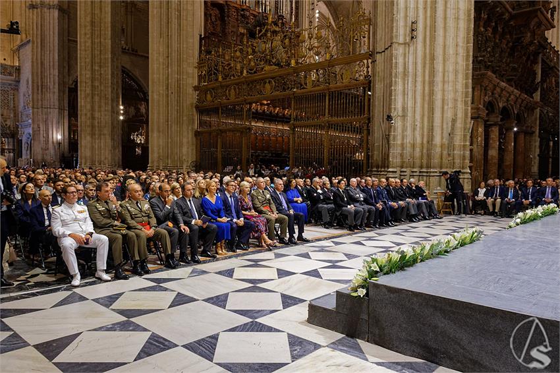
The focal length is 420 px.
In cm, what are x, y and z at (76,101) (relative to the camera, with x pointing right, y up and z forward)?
(-1309, 545, 2731)

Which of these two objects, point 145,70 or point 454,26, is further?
point 145,70

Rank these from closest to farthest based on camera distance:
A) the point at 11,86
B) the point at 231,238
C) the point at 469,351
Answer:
1. the point at 469,351
2. the point at 231,238
3. the point at 11,86

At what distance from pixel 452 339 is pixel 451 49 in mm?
11252

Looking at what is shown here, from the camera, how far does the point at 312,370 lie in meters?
2.85

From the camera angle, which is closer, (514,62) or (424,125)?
(424,125)

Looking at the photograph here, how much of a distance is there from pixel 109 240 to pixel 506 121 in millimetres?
19630

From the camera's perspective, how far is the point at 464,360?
110 inches

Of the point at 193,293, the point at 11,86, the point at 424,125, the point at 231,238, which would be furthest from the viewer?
the point at 11,86

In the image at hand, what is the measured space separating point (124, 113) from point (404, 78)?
21049 mm

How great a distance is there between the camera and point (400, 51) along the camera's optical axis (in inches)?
470

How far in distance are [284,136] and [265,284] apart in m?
13.3

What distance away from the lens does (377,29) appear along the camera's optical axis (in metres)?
12.5

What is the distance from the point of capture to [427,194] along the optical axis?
12234mm

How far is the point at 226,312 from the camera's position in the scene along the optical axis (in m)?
3.99

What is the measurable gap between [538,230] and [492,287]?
3.49 m

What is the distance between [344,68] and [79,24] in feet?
52.7

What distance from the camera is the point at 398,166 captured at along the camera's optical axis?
473 inches

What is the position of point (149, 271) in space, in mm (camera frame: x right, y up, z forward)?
(-1684, -1096, 5488)

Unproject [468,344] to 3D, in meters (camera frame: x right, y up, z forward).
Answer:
(1.22, -1.02, 2.75)

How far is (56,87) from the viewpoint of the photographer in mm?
26109

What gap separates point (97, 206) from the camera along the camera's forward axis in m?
5.45

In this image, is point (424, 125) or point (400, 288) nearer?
point (400, 288)
